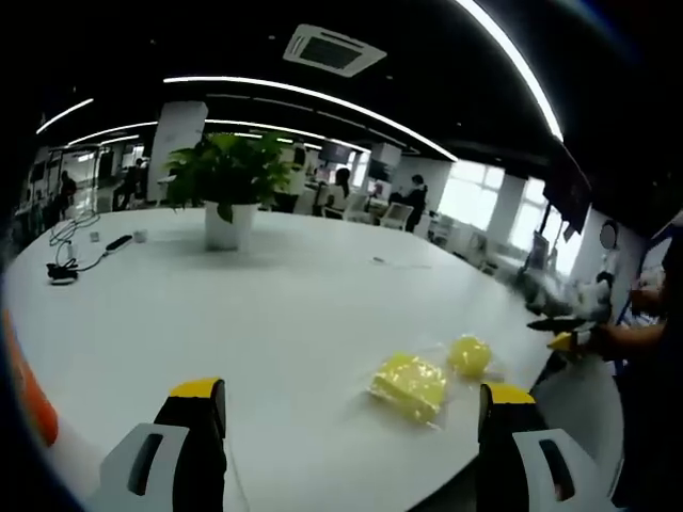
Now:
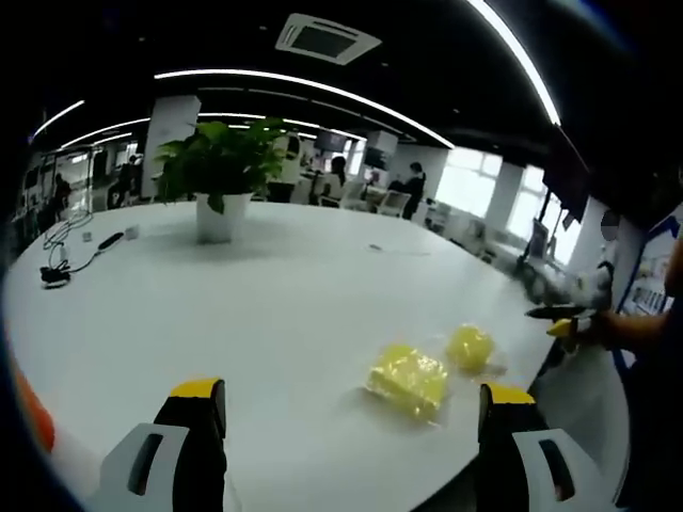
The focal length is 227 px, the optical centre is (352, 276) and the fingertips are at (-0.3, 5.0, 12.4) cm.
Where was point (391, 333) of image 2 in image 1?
[393, 342]
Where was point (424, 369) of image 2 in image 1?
[424, 375]
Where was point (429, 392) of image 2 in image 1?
[429, 396]
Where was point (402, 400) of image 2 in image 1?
[404, 403]
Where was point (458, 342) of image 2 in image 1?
[457, 352]
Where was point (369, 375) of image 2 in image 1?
[373, 380]
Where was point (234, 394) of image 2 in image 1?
[235, 396]
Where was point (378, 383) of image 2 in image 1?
[381, 387]
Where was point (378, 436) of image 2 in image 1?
[379, 438]
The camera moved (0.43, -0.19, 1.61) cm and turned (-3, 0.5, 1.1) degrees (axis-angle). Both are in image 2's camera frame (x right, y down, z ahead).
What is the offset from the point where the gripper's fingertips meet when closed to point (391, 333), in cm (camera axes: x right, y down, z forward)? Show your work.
Same point in image 1: (393, 342)
Lens distortion: small
Corrected for the turn = (393, 342) rotated by (3, -0.5, -1.1) degrees = (392, 328)
Shift in y = 328 - 333 = -5 px, too small to triangulate
Estimated depth ≈ 35.7 cm
Right of the camera ≈ 6.2 cm
Down from the camera ≈ 9.3 cm
From the fingertips = (right, down, depth) - fingertips = (6.2, 9.3, 35.7) - (-0.3, 5.0, 12.4) = (6.5, 4.3, 23.3) cm
Between the fingers? no
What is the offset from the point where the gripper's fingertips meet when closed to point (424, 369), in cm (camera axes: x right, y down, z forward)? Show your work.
Same point in image 1: (424, 375)
Lens distortion: small
Corrected for the turn = (424, 375) rotated by (3, -0.5, -1.1) degrees = (422, 360)
Shift in y = 360 - 369 = -9 px, too small to triangulate
Estimated depth ≈ 24.5 cm
Right of the camera ≈ 8.5 cm
Down from the camera ≈ 11.1 cm
From the fingertips = (right, down, depth) - fingertips = (8.5, 11.1, 24.5) - (-0.3, 5.0, 12.4) = (8.8, 6.1, 12.1) cm
Between the fingers? no
